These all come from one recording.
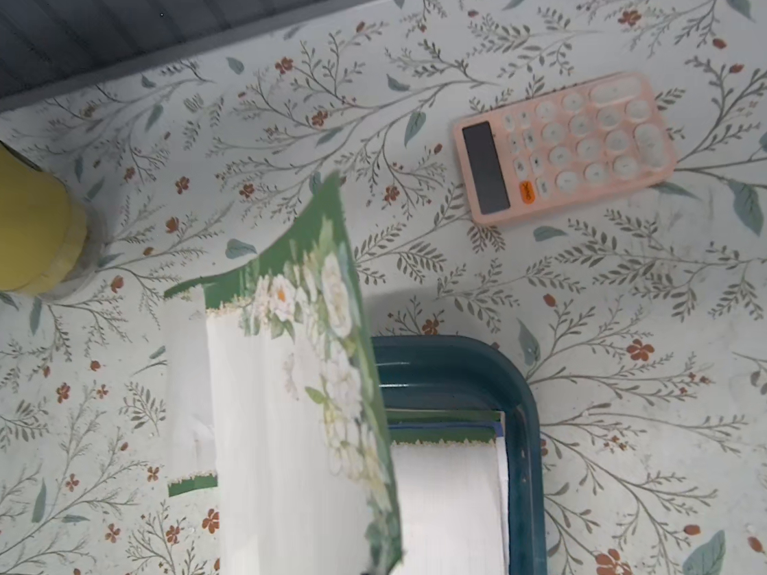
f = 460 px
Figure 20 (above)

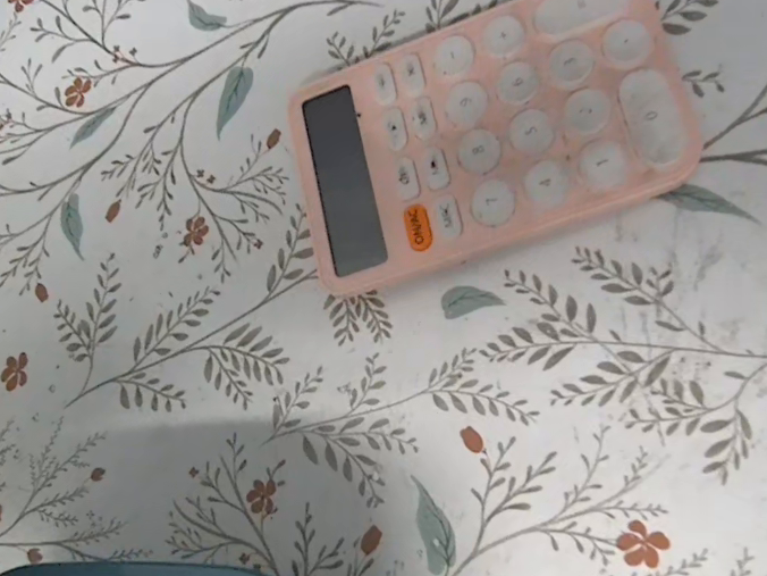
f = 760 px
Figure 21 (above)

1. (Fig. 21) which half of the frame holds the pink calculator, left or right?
right
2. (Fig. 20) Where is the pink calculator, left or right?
right
